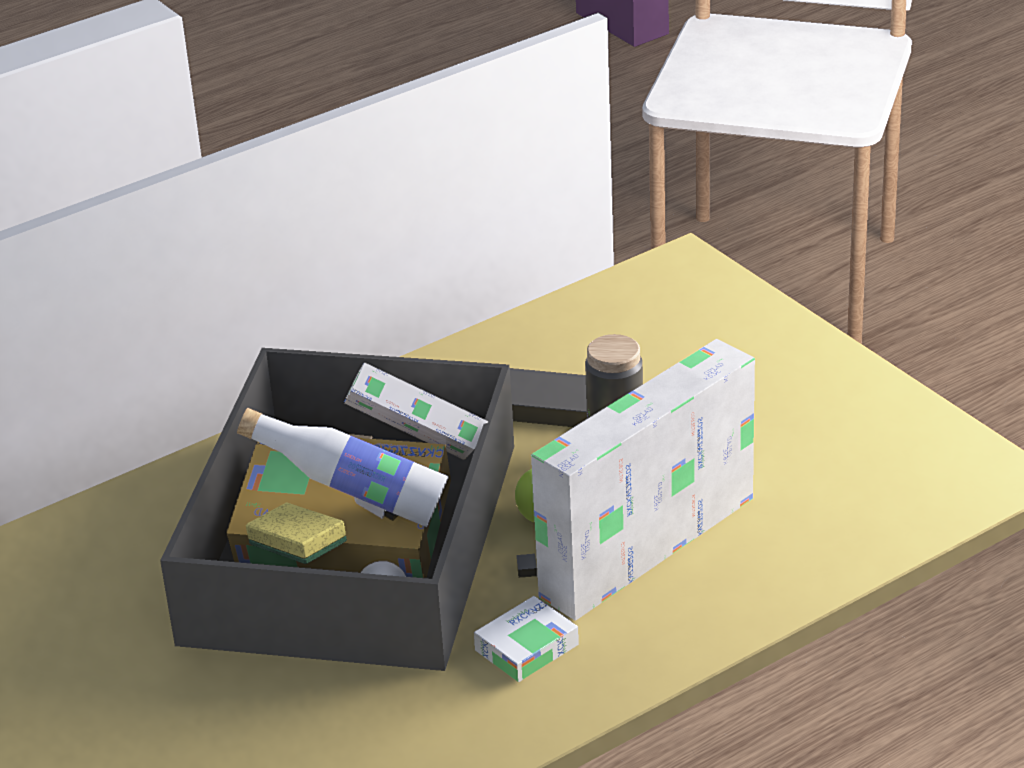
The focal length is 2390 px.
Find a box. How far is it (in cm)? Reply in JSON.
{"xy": [526, 638], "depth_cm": 253.4}
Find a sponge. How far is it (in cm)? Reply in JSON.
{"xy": [296, 532], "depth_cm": 256.5}
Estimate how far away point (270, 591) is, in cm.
251.9
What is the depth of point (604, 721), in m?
2.464
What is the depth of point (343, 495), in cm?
267.0
